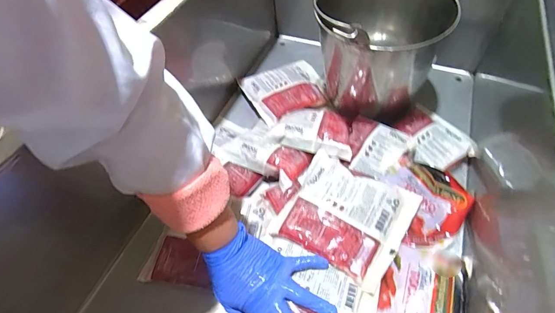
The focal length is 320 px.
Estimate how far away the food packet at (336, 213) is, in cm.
45.7
